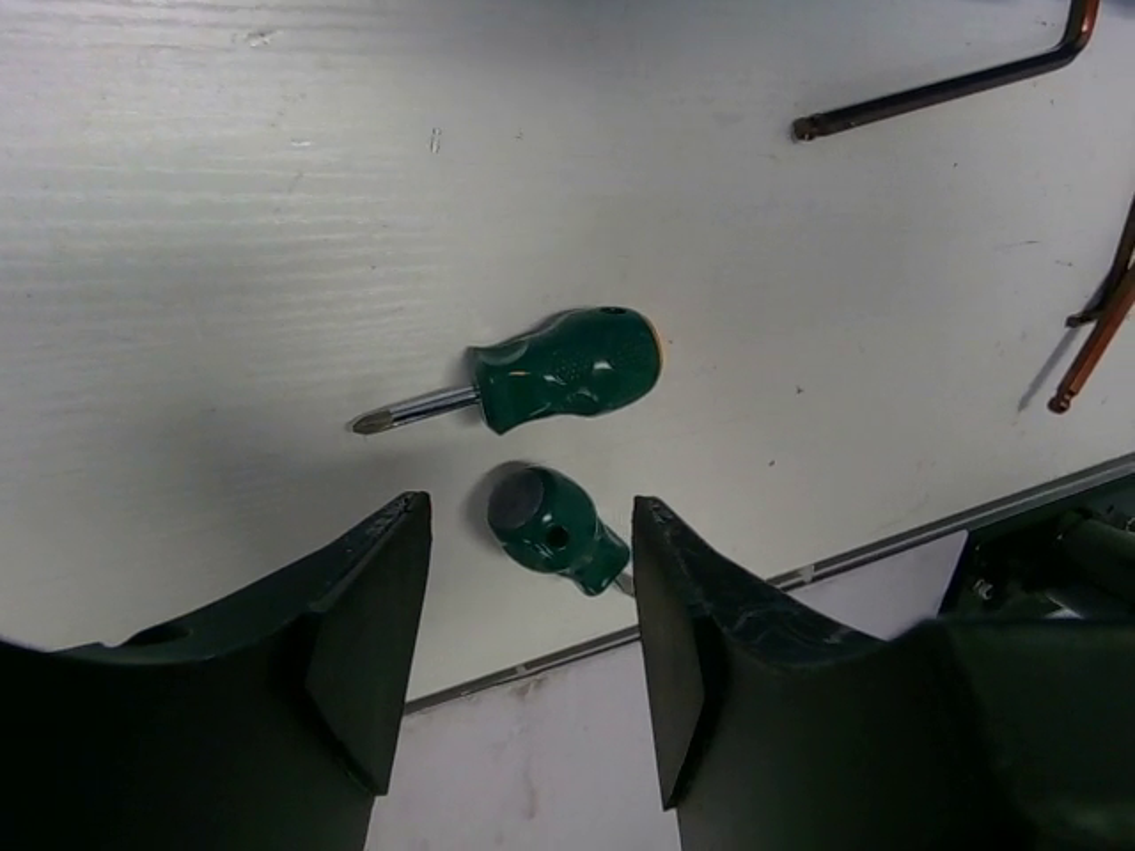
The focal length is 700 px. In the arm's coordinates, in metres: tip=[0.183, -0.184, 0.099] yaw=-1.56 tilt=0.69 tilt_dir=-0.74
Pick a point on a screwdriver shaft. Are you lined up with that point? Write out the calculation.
Screwdriver shaft: pixel (438, 403)
Going straight down, the gripper lands at: (404, 389)
Gap right in the image: about 0.010 m
Gap up in the image: about -0.005 m
Image right, in the arm's axes = (cos(yaw), sin(yaw)) = (cos(-1.56), sin(-1.56)) = (0.011, -1.000)
Image up, in the arm's axes = (-sin(yaw), cos(yaw)) = (1.000, 0.011)
Move = gap right * image right + gap up * image up = 0.010 * (0.011, -1.000) + (-0.005) * (1.000, 0.011) = (-0.005, -0.010) m
Target = tip + move = (0.183, -0.184) + (-0.005, -0.010) = (0.178, -0.194) m
Distance to move = sqrt((-0.005)^2 + (-0.010)^2) = 0.011 m
Lined up (within 0.02 m)? 0.011 < 0.02, so yes
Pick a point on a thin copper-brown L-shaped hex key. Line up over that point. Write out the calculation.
Thin copper-brown L-shaped hex key: pixel (818, 124)
Going straight down, the gripper lands at: (404, 389)
Gap right in the image: about 0.153 m
Gap up in the image: about 0.078 m
Image right, in the arm's axes = (cos(yaw), sin(yaw)) = (cos(-1.56), sin(-1.56)) = (0.011, -1.000)
Image up, in the arm's axes = (-sin(yaw), cos(yaw)) = (1.000, 0.011)
Move = gap right * image right + gap up * image up = 0.153 * (0.011, -1.000) + 0.078 * (1.000, 0.011) = (0.080, -0.152) m
Target = tip + move = (0.183, -0.184) + (0.080, -0.152) = (0.263, -0.336) m
Distance to move = sqrt(0.080^2 + (-0.152)^2) = 0.172 m
Already lined up (within 0.02 m)? 0.172 >= 0.02, so no
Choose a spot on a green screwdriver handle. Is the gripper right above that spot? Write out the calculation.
Green screwdriver handle: pixel (593, 362)
Going straight down, the gripper lands at: (404, 389)
Gap right in the image: about 0.050 m
Gap up in the image: about 0.010 m
Image right, in the arm's axes = (cos(yaw), sin(yaw)) = (cos(-1.56), sin(-1.56)) = (0.011, -1.000)
Image up, in the arm's axes = (-sin(yaw), cos(yaw)) = (1.000, 0.011)
Move = gap right * image right + gap up * image up = 0.050 * (0.011, -1.000) + 0.010 * (1.000, 0.011) = (0.011, -0.050) m
Target = tip + move = (0.183, -0.184) + (0.011, -0.050) = (0.194, -0.234) m
Distance to move = sqrt(0.011^2 + (-0.050)^2) = 0.051 m
Lined up (within 0.02 m)? 0.051 >= 0.02, so no
